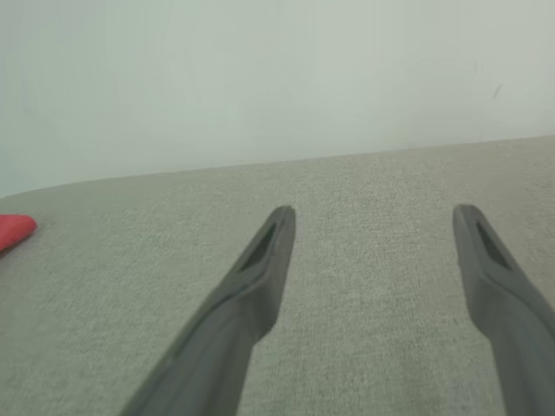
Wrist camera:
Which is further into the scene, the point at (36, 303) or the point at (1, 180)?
point at (1, 180)
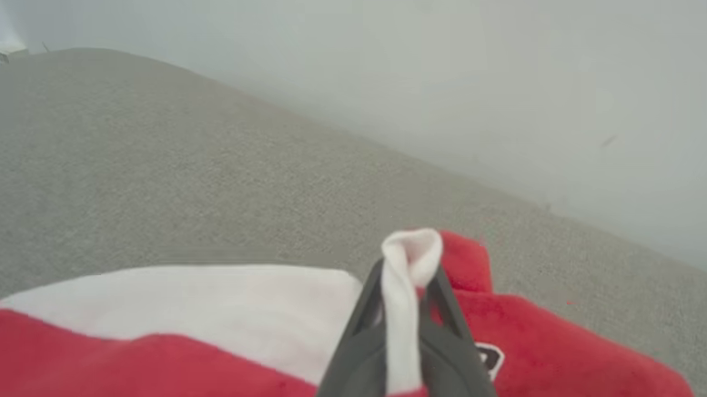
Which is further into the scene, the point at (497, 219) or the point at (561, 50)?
point at (561, 50)
